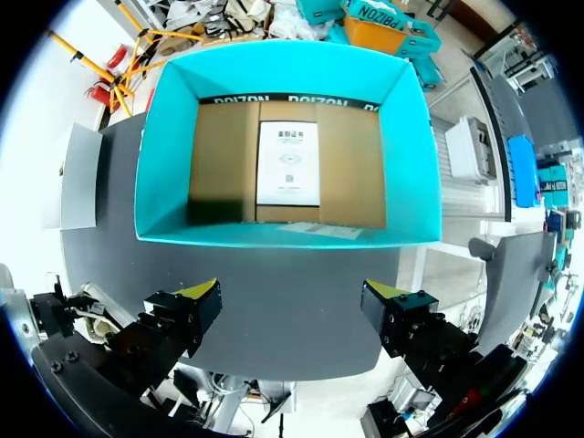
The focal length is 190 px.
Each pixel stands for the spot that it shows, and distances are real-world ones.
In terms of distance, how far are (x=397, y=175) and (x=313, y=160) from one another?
15.6 centimetres

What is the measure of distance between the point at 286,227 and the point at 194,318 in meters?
0.228

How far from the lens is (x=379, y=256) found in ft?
1.151

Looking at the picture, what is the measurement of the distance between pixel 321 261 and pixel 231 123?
0.321m

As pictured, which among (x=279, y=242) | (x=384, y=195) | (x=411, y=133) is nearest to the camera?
(x=279, y=242)

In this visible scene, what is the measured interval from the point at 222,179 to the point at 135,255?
29.7 centimetres

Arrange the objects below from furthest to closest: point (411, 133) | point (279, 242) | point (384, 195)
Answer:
point (384, 195), point (411, 133), point (279, 242)

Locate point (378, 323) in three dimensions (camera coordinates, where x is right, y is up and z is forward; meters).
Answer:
(0.047, -0.059, 0.086)

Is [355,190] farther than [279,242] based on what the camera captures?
Yes

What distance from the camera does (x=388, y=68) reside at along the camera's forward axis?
216 mm

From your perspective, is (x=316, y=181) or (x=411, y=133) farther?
(x=316, y=181)

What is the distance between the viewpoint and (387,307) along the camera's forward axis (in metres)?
0.079

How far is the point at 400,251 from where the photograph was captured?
351 millimetres

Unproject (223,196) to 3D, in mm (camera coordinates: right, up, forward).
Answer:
(-128, 37, 343)

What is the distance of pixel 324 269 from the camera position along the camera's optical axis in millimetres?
351

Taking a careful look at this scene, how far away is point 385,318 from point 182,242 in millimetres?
205

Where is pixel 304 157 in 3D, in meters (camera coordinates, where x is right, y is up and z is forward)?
(0.023, 0.108, 0.343)

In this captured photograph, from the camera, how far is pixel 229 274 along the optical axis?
0.349 m

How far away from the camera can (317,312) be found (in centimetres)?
35.2

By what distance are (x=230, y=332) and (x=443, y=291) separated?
2.571ft

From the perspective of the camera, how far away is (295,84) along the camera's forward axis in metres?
0.284

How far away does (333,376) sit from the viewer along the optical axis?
1.172 feet

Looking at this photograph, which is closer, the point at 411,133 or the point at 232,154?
the point at 411,133
